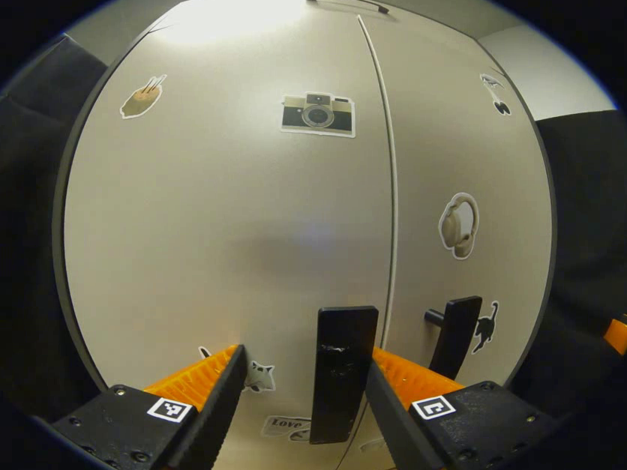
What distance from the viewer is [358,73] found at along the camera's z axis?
147mm

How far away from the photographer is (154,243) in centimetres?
12.5

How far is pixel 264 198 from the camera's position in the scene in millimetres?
135

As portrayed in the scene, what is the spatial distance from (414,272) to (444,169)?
3.48 inches

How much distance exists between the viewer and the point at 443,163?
0.500ft

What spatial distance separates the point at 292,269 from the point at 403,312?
0.082 metres

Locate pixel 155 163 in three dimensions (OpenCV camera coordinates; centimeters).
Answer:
(-10.2, -5.4, 12.6)

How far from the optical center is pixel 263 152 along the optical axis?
13.5 centimetres

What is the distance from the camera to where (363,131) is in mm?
144

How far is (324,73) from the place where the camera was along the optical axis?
14.3cm

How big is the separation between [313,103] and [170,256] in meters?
0.146

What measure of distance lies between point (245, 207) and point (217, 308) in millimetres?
71

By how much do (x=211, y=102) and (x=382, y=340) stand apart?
0.219 metres

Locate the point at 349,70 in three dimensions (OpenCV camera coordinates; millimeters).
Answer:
(30, -148, 146)

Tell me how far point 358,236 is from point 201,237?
93 millimetres

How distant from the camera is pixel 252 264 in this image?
0.133 metres

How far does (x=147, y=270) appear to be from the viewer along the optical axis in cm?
12.4

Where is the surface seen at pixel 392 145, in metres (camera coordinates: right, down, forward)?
(0.054, -0.069, 0.147)
